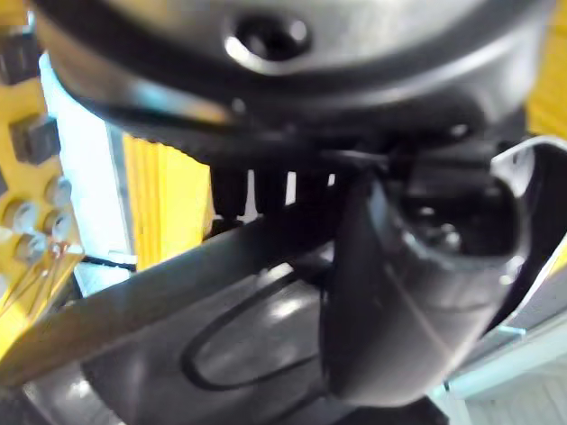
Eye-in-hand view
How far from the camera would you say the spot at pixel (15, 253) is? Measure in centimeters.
83.6cm

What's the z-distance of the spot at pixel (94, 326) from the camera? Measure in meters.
0.079m

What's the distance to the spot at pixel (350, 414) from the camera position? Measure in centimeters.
12.9cm

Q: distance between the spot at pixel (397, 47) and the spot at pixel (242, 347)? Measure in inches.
3.9in

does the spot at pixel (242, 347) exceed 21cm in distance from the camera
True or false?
false

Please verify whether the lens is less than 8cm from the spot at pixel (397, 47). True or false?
true

